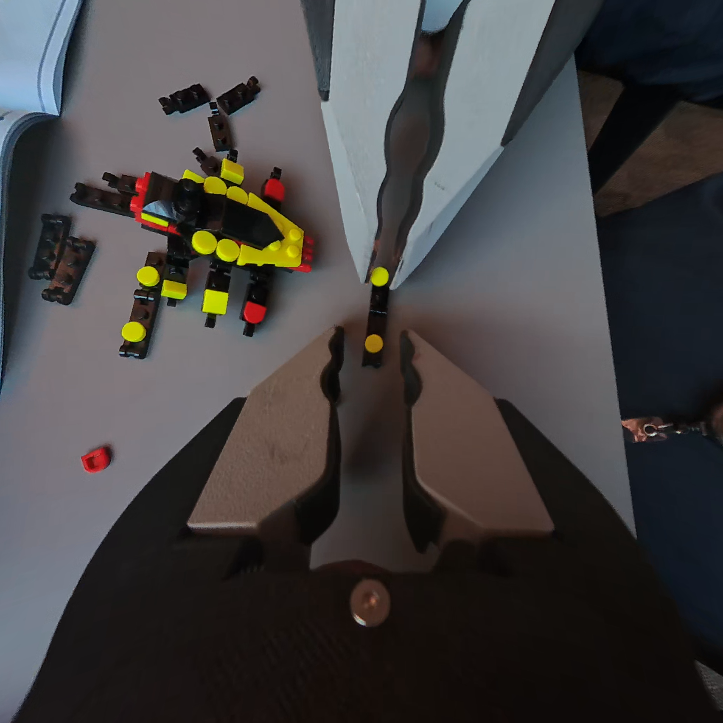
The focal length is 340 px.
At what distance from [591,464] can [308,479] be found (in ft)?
0.48

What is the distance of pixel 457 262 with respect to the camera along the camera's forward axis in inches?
6.66

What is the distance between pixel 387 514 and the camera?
14.3 cm

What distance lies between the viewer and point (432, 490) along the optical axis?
0.227ft

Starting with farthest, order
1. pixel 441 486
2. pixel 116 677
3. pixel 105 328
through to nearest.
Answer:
pixel 105 328, pixel 441 486, pixel 116 677

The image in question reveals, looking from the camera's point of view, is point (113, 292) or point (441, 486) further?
point (113, 292)

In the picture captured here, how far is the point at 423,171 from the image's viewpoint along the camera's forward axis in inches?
4.89

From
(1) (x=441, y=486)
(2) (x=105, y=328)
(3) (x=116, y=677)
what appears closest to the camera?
(3) (x=116, y=677)

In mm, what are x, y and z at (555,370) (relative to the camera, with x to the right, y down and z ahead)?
(95, 4, 163)

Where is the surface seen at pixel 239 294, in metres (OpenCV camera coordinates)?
(-0.054, -0.030, 0.155)

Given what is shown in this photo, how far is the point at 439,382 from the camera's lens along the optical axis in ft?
0.33

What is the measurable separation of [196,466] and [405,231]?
10.6 cm

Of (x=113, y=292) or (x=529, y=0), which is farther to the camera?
(x=113, y=292)

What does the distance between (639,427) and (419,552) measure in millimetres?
140

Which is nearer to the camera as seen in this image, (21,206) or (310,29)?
(310,29)

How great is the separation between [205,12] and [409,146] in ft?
0.41

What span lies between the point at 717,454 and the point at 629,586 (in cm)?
17.4

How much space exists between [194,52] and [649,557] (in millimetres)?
369

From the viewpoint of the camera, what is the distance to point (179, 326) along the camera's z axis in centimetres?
15.0

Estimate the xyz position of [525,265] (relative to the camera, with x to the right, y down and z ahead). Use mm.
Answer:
(85, -49, 173)

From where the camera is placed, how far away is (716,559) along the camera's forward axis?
0.17m

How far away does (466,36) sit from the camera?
0.335 feet

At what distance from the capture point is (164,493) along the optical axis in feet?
0.23
